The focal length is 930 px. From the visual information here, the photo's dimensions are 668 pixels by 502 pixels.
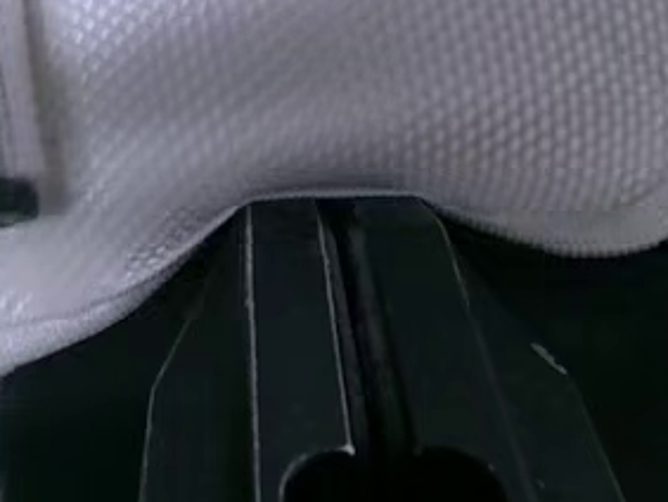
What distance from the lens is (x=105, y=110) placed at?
8.1cm

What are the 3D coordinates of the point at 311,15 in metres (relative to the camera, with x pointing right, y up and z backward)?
(-0.002, 0.020, -0.079)

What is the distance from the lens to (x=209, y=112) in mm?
81

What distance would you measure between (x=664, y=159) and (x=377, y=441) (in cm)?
4.5

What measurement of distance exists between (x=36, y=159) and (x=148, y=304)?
18 mm

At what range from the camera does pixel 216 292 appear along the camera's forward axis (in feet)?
0.26

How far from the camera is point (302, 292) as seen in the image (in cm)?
7.5

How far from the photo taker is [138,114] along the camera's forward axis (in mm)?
81

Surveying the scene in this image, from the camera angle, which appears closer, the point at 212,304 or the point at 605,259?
the point at 212,304

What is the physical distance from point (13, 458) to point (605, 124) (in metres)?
0.07

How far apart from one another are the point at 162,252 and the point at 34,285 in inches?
0.52

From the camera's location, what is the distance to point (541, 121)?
86 millimetres

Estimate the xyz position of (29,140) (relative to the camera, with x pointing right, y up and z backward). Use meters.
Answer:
(-0.027, 0.010, -0.078)

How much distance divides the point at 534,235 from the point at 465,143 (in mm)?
14

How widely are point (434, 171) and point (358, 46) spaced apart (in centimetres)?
1.4

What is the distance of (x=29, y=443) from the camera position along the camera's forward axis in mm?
94

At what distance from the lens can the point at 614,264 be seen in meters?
0.10

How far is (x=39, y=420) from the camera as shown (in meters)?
0.09

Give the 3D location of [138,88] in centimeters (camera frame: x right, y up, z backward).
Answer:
(-1.7, 1.4, -8.0)
